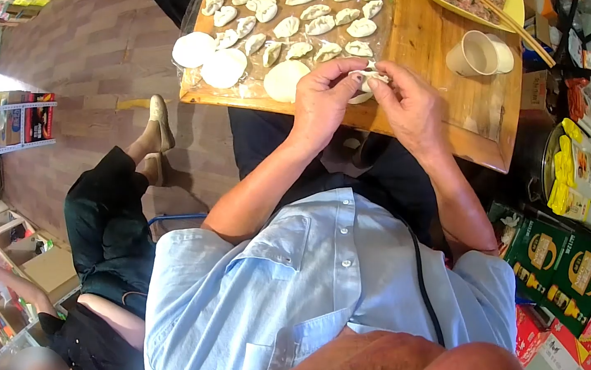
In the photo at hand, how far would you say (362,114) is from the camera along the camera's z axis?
1.325 ft

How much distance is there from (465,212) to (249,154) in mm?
426

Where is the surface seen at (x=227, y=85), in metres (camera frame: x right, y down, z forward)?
(-0.117, -0.174, 0.406)

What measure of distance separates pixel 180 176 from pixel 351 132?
2.783 feet

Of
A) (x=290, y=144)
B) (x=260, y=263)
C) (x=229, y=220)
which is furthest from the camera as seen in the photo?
(x=229, y=220)

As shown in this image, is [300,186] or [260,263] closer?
[260,263]

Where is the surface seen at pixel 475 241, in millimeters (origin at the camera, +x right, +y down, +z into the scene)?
(279, 81, 313)

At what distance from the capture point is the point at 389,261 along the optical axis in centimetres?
27.4

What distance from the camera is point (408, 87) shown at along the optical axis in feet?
0.874

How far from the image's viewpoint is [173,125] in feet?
3.811

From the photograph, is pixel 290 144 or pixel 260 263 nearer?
pixel 260 263

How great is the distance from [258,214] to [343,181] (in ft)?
0.681

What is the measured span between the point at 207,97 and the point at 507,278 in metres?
0.589

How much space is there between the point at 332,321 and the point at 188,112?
1172mm

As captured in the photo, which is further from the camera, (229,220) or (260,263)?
(229,220)

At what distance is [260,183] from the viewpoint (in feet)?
1.122

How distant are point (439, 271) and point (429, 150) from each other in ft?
0.489

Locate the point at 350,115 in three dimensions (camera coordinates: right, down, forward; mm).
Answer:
(91, -117, 408)

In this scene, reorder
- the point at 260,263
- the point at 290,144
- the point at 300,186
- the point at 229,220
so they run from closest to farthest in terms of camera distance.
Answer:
the point at 260,263 → the point at 290,144 → the point at 229,220 → the point at 300,186

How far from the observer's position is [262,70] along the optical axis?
40.9 cm

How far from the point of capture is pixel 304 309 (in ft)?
0.682

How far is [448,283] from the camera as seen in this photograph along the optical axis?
0.235 metres

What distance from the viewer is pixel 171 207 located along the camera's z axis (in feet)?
4.094
